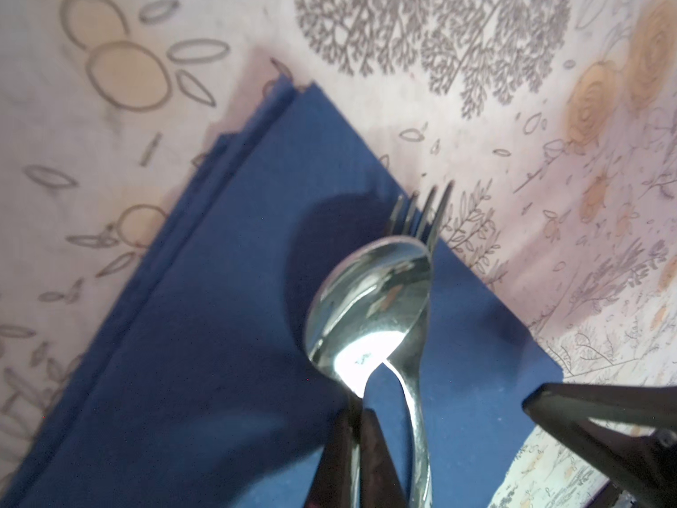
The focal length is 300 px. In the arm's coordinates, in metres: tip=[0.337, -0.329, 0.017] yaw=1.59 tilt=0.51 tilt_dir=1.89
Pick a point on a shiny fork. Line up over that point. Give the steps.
Shiny fork: at (403, 361)
Going straight down, the gripper lands at: (346, 411)
Offset right in the picture ≈ 0.017 m
Offset up in the picture ≈ 0.017 m
Picture right, in the arm's axes = (cos(yaw), sin(yaw)) = (cos(1.59), sin(1.59)) = (-0.019, 1.000)
Picture up, in the arm's axes = (-sin(yaw), cos(yaw)) = (-1.000, -0.019)
Move = offset right × picture right + offset up × picture up = 0.017 × (-0.019, 1.000) + 0.017 × (-1.000, -0.019) = (-0.017, 0.017) m
New position = tip + move = (0.337, -0.329) + (-0.017, 0.017) = (0.320, -0.312) m
Length of the move = √((-0.017)² + 0.017²) = 0.024 m
Lined up before moving (within 0.02 m)? 0.024 ≥ 0.02, so no
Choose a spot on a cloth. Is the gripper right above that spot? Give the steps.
Cloth: at (195, 412)
Going straight down, the gripper lands at: (346, 411)
Offset right in the picture ≈ -0.041 m
Offset up in the picture ≈ 0.023 m
Picture right, in the arm's axes = (cos(yaw), sin(yaw)) = (cos(1.59), sin(1.59)) = (-0.019, 1.000)
Picture up, in the arm's axes = (-sin(yaw), cos(yaw)) = (-1.000, -0.019)
Move = offset right × picture right + offset up × picture up = -0.041 × (-0.019, 1.000) + 0.023 × (-1.000, -0.019) = (-0.022, -0.041) m
New position = tip + move = (0.337, -0.329) + (-0.022, -0.041) = (0.315, -0.370) m
Length of the move = √((-0.022)² + (-0.041)²) = 0.047 m
Lined up (within 0.02 m)? 0.047 ≥ 0.02, so no
